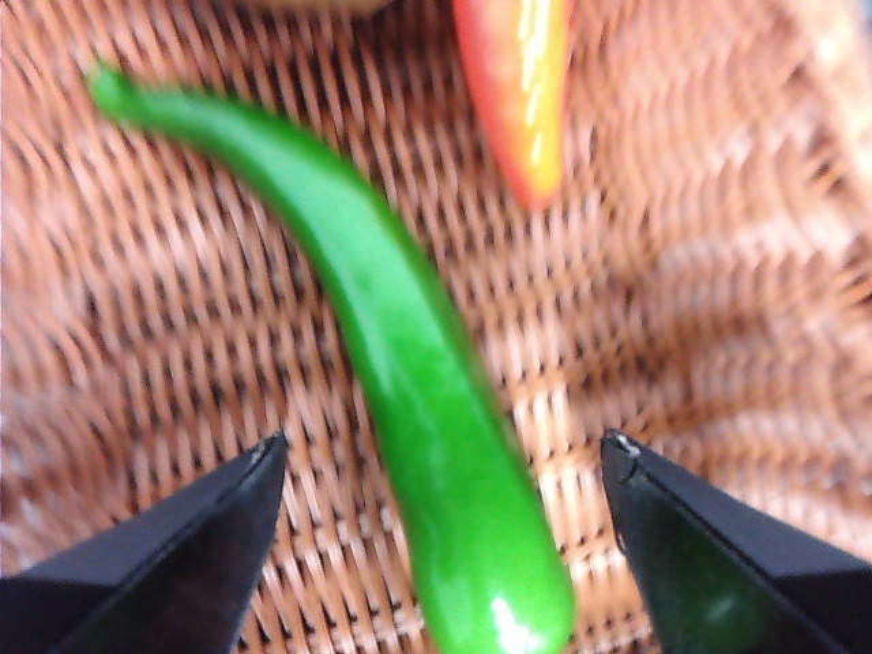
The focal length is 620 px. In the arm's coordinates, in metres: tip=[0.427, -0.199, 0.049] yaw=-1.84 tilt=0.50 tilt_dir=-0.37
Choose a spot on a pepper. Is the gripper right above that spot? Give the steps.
Pepper: pixel (423, 394)
Where the gripper would land: (445, 453)
Gap right in the image ≈ -0.005 m
Gap up in the image ≈ 0.013 m
Image right, in the arm's axes = (cos(yaw), sin(yaw)) = (cos(-1.84), sin(-1.84)) = (-0.266, -0.964)
Image up, in the arm's axes = (-sin(yaw), cos(yaw)) = (0.964, -0.266)
Move = gap right × image right + gap up × image up = -0.005 × (-0.266, -0.964) + 0.013 × (0.964, -0.266) = (0.014, 0.001) m
Goal = tip + move = (0.427, -0.199) + (0.014, 0.001) = (0.441, -0.198) m
Distance to move = √(0.014² + 0.001²) = 0.014 m
Lined up (within 0.02 m)? 0.014 < 0.02, so yes
